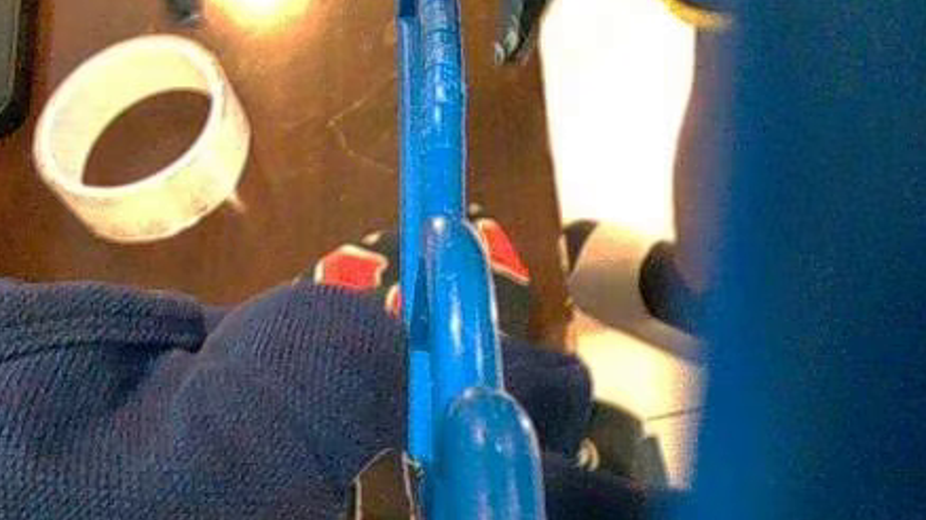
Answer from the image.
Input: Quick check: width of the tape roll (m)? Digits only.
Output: 0.081
